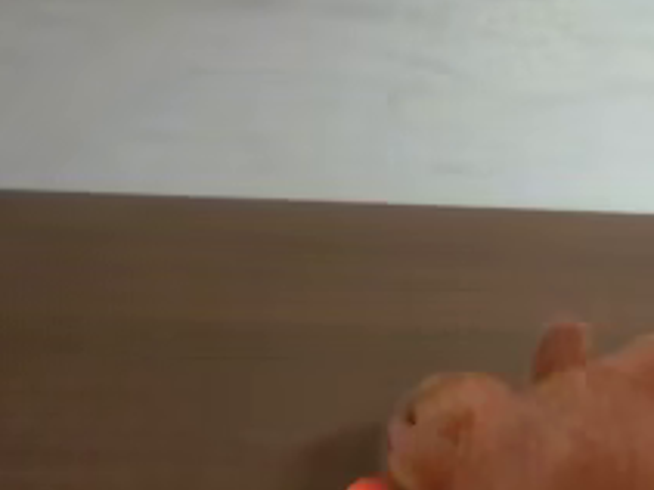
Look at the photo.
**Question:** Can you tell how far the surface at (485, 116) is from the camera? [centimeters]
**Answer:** 60.3 centimeters.

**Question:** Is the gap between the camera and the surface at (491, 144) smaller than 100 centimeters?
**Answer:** yes

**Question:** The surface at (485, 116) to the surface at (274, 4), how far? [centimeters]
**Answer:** Straight line: 13.2 centimeters.

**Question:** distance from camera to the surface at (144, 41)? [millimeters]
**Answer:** It's 625 millimeters away.

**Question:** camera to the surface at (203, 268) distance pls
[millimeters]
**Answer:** That's 568 millimeters.

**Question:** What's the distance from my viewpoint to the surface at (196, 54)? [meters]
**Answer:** Around 0.621 meters.

